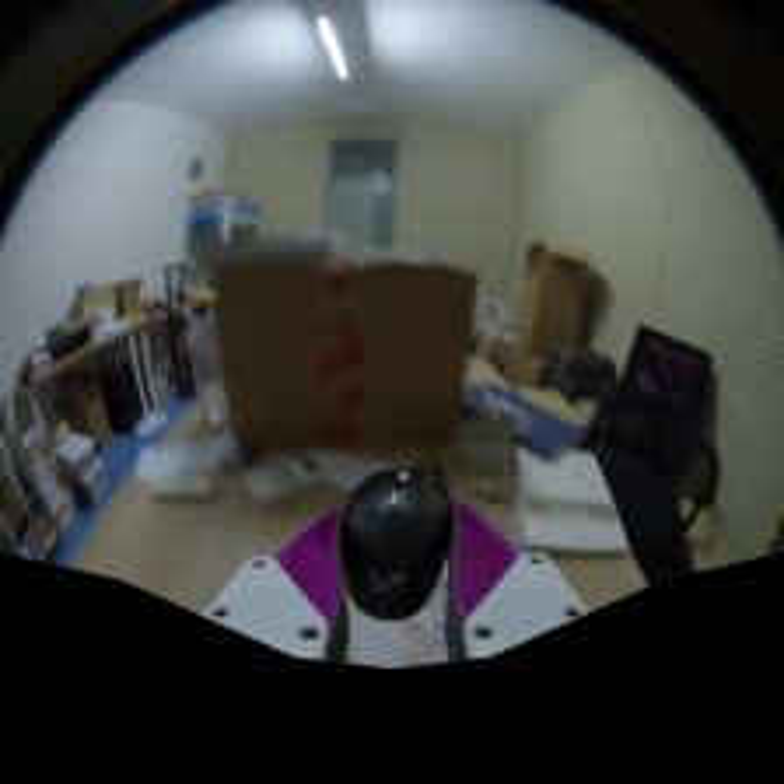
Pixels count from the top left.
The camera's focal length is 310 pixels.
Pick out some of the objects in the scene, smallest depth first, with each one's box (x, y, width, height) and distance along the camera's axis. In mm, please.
- white book: [514, 448, 116, 105], 392 mm
- large cardboard box: [203, 242, 273, 206], 457 mm
- black bag: [542, 343, 74, 63], 1549 mm
- tall cardboard box: [514, 242, 78, 115], 1782 mm
- large cardboard box: [490, 340, 52, 45], 2264 mm

